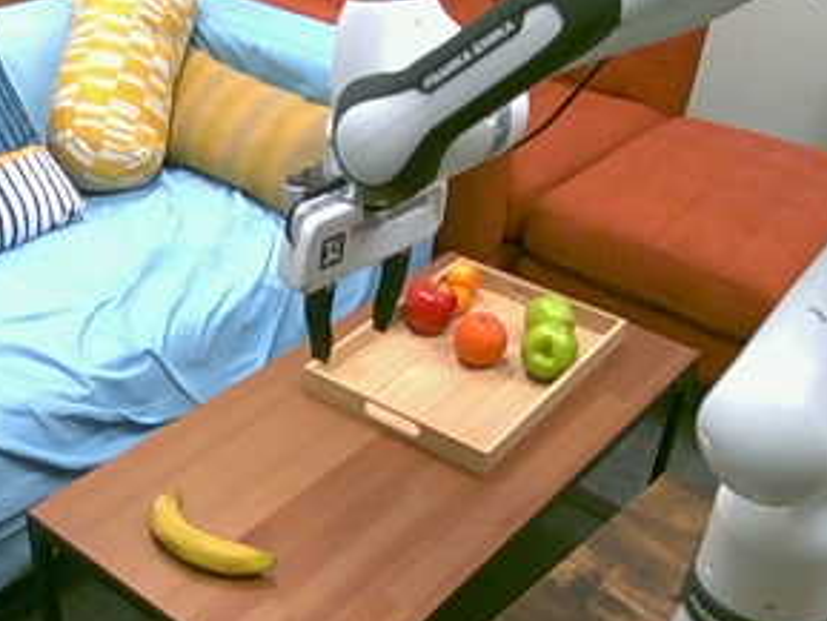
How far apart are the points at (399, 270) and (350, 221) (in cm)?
12.3
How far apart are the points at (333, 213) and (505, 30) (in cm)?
26.9
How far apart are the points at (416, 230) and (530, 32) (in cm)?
35.3
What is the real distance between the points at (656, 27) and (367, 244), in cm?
36.1
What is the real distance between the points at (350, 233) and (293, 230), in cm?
6.7
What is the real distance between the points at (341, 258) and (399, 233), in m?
0.08
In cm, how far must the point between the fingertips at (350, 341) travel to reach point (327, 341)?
5.6
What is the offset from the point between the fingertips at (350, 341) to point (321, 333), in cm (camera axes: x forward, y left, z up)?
-5.6, 3.2, 0.6
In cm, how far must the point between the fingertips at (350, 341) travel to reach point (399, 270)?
8.6
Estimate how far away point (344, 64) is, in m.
0.95
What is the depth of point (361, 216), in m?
1.03
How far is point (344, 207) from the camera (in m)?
1.01
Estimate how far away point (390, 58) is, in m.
0.94
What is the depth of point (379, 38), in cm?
92.9
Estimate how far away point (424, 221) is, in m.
1.11
